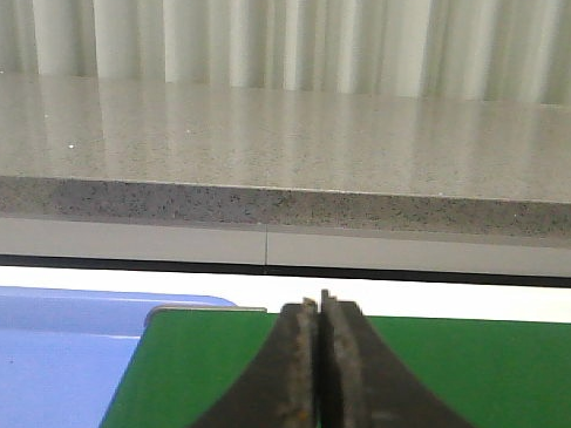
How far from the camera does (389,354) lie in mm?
95

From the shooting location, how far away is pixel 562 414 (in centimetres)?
30.9

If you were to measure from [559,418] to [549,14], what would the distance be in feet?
2.91

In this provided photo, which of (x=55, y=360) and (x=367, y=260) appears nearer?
(x=55, y=360)

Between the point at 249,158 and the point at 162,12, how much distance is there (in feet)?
1.80

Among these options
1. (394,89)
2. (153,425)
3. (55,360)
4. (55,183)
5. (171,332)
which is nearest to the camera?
(153,425)

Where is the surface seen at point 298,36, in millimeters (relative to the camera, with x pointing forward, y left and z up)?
(1052, -24, 324)

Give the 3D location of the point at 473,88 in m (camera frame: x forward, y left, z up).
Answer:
(1.052, -0.349, 0.233)

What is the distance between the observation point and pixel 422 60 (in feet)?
3.39

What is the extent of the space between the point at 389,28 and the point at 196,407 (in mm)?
885

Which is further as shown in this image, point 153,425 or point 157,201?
point 157,201

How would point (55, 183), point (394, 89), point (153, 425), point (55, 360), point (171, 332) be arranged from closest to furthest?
point (153, 425)
point (171, 332)
point (55, 360)
point (55, 183)
point (394, 89)

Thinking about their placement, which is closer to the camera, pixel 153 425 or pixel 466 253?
pixel 153 425

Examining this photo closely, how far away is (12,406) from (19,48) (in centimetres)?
89.7

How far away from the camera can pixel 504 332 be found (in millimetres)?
383

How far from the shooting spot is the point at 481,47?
1025 millimetres

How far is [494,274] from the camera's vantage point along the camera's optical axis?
1.973 feet

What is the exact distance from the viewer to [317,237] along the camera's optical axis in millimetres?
590

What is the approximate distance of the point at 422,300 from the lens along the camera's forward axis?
55.9cm

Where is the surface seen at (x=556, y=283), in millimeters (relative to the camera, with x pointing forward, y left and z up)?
(599, -287, -73)

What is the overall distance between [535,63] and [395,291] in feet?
2.18

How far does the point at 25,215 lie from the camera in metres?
0.59

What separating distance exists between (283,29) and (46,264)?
2.112 ft
